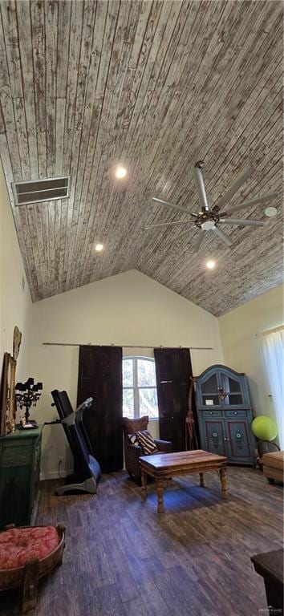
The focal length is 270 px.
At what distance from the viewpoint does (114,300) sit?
657 cm

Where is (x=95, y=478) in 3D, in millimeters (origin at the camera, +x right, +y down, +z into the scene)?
(-766, 2832, 4461)

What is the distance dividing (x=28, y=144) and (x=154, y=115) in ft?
4.38

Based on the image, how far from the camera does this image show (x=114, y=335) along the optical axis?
20.7ft

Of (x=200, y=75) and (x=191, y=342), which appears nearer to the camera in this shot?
(x=200, y=75)

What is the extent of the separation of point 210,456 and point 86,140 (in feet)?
14.7

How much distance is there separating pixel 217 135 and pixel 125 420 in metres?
5.04

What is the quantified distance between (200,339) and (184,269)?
6.57ft

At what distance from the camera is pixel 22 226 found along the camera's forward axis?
3.55 metres

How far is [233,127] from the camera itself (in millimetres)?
3168

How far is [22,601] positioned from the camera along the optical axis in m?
1.94

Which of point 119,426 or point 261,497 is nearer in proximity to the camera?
point 261,497

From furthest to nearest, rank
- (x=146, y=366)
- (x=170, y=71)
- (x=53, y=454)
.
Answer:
1. (x=146, y=366)
2. (x=53, y=454)
3. (x=170, y=71)

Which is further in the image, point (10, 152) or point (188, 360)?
point (188, 360)

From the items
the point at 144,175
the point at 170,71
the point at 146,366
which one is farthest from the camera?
the point at 146,366

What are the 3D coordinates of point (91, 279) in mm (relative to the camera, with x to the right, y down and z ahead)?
(-1180, -670, 6320)

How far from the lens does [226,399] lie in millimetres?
6039

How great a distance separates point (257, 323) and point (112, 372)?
3.45m

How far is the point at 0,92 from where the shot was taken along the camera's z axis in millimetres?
2059

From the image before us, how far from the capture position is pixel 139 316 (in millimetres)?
6672

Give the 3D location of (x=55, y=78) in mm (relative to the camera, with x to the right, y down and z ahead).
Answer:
(-684, -1822, 2129)

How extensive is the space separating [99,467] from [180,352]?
305 cm

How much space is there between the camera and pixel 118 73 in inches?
90.5
